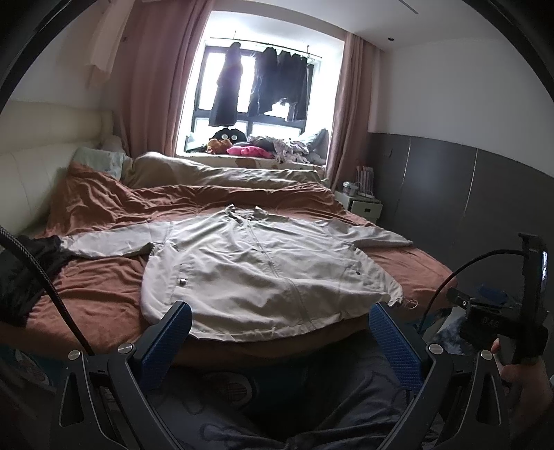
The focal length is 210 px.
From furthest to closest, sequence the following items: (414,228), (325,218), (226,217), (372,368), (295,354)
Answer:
(414,228)
(325,218)
(226,217)
(295,354)
(372,368)

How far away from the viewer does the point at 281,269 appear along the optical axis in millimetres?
550

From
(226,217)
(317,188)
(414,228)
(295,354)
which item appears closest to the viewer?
(295,354)

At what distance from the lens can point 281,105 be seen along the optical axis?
208.1 centimetres

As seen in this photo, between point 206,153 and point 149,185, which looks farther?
point 206,153

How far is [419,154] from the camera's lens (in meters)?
1.483

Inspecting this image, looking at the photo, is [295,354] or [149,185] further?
[149,185]

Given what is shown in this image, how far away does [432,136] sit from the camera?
1313mm

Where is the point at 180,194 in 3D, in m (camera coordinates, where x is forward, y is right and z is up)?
(1.038, -0.532, 0.243)

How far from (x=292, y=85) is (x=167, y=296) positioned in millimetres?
2386

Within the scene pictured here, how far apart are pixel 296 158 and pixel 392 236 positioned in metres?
1.522

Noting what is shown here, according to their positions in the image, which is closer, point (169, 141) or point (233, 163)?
point (169, 141)

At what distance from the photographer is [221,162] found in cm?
179.1

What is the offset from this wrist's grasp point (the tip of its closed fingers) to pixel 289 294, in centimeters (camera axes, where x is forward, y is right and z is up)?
(29.1, 2.0, -7.6)

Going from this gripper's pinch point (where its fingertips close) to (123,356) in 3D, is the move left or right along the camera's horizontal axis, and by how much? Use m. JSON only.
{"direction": "left", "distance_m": 0.060}

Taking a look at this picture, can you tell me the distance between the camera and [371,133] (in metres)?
2.000

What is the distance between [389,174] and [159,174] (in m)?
1.983

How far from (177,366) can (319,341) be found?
0.880 feet

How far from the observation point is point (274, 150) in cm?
200.7

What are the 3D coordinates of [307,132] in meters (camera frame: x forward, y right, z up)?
(2.539, 0.377, 1.424)

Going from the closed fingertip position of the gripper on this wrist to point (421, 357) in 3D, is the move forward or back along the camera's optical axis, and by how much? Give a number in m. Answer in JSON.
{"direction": "back", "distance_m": 0.071}

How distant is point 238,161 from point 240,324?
1.760 meters

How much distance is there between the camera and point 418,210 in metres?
1.564

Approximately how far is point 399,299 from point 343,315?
156 millimetres

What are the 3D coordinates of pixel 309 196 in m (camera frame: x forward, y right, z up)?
(1.203, 0.173, 0.248)

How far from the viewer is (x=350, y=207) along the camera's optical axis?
5.986 ft

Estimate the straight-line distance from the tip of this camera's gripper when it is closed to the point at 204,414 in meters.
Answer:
0.238
